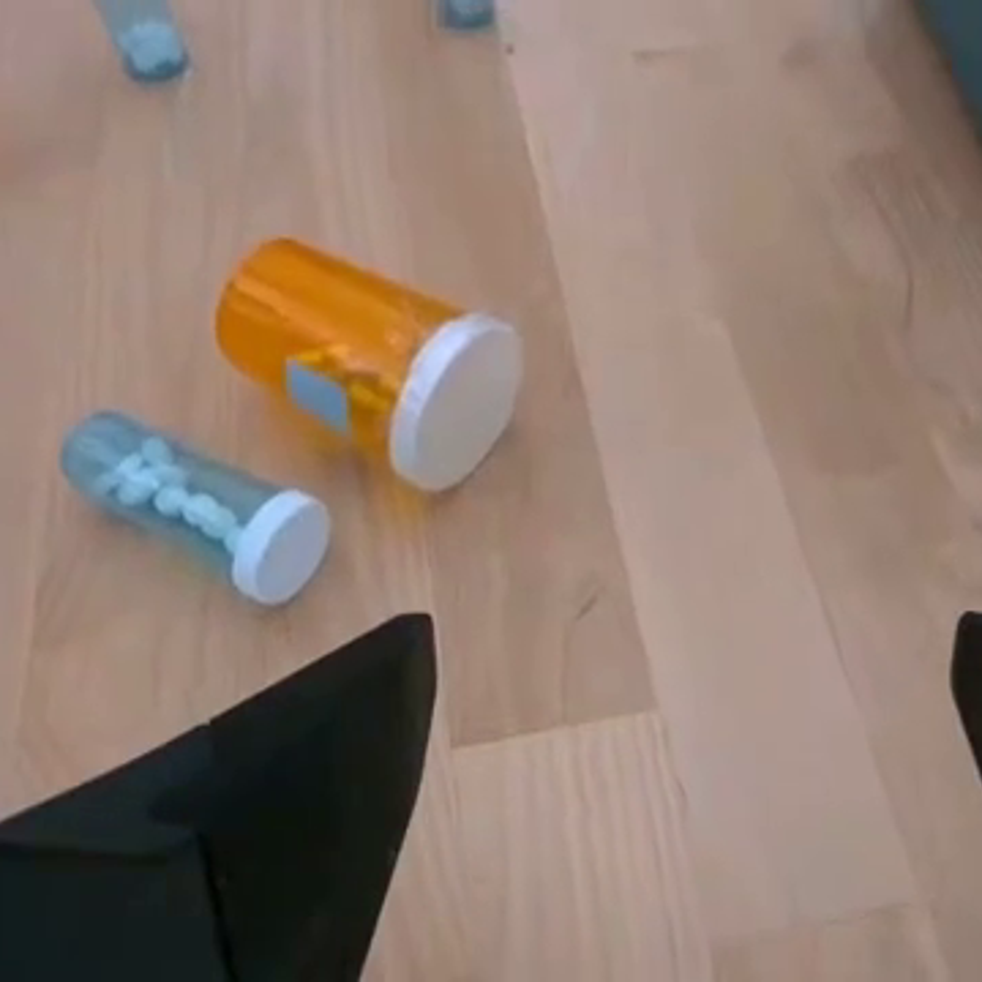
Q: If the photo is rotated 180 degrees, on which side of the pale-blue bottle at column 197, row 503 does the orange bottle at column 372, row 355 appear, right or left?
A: Left.
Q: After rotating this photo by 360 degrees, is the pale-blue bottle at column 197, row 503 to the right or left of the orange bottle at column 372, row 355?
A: Left.
